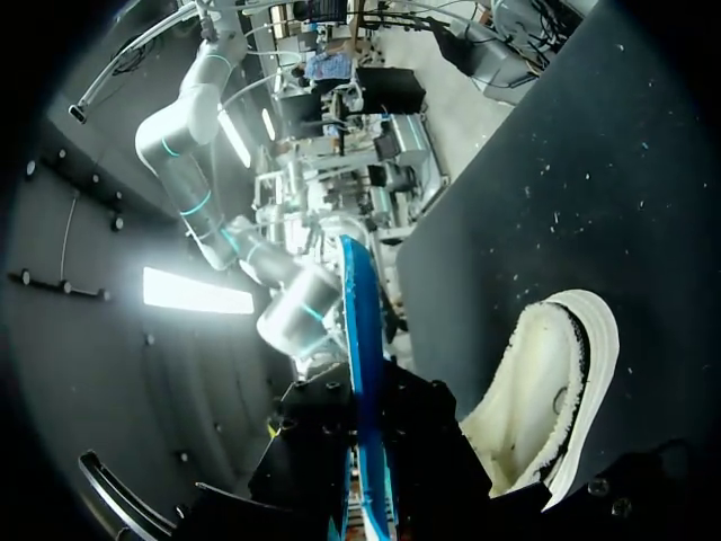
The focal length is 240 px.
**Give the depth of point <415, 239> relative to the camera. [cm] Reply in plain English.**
Measured from the camera, point <415, 239> is 48.4 cm away.

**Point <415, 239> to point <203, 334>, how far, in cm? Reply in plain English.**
Point <415, 239> and point <203, 334> sit about 331.5 cm from each other.

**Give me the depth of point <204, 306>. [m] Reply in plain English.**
From where the picture was taken, point <204, 306> is about 2.258 m away.

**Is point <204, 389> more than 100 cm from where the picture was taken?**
Yes.

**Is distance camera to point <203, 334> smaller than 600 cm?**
Yes.

